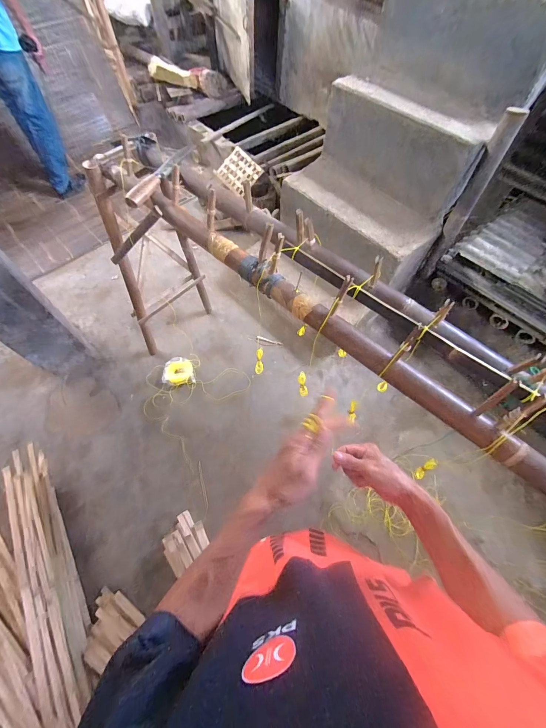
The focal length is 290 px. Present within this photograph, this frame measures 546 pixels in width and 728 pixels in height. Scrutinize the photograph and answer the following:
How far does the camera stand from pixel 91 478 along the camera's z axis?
120.9cm

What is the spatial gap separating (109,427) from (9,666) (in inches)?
29.70

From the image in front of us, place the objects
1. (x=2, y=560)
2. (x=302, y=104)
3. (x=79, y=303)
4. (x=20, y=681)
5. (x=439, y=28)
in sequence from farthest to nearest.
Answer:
(x=302, y=104) → (x=79, y=303) → (x=439, y=28) → (x=2, y=560) → (x=20, y=681)

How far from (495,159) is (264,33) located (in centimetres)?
177.2

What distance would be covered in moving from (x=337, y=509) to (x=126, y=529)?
829 mm

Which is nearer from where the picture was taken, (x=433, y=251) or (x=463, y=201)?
(x=463, y=201)

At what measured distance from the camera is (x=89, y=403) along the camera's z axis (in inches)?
54.40

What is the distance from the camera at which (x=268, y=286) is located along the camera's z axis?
2.048 feet

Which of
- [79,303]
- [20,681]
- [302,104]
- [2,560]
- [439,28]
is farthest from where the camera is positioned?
[302,104]

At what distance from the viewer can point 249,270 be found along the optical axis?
639mm

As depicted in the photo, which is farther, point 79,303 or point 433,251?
point 79,303

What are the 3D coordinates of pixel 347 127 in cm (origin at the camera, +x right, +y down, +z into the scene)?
(33.4, -106.0, 131.4)

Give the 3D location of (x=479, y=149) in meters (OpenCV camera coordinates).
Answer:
(0.744, -0.772, 1.057)

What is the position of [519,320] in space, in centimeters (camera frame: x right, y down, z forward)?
(108.6, -19.0, 129.0)

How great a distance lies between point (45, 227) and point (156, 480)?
182.5cm

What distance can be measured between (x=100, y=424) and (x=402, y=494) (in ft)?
4.408

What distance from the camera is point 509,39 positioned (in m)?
1.009

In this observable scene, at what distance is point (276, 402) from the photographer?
4.746ft

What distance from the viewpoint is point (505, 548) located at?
3.767 feet

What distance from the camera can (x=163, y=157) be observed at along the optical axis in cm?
80.1

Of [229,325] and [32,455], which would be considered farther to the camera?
[229,325]

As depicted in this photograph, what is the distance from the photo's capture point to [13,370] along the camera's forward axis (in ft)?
4.698

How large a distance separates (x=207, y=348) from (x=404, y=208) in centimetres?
115.9
